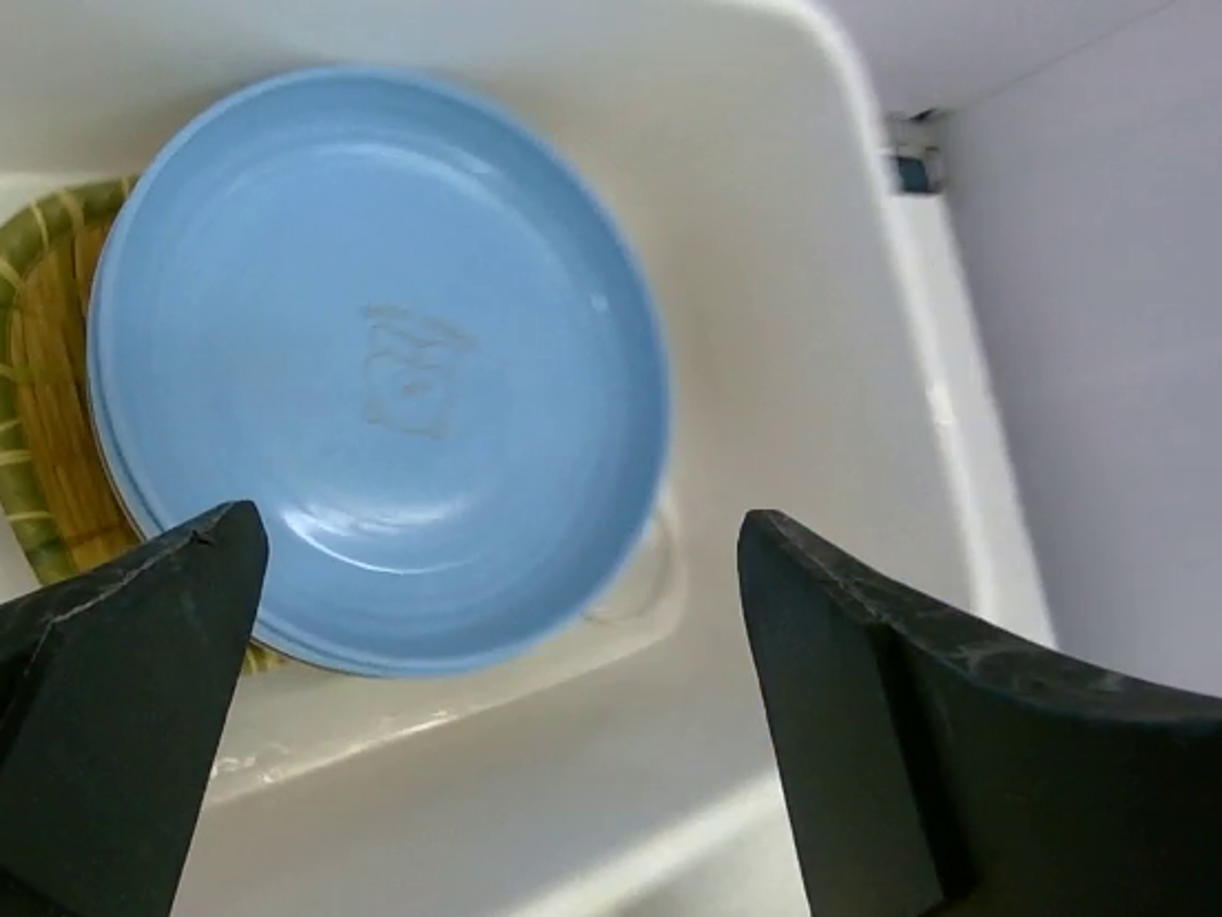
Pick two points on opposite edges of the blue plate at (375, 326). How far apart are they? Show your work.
Real span ~ 19.4 cm
Edge pixels: (155, 163), (606, 581)
Span in the image = sqrt((606 - 155)**2 + (581 - 163)**2) = 615 px
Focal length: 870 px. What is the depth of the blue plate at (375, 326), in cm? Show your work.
Depth = focal length * real span / span in the image = 870 * 19.4 / 615 = 27.4 cm
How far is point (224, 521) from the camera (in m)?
0.134
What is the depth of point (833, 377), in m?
0.371
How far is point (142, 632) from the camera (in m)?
0.106
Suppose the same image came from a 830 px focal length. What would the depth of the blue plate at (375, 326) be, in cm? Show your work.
Depth = focal length * real span / span in the image = 830 * 19.4 / 615 = 26.2 cm
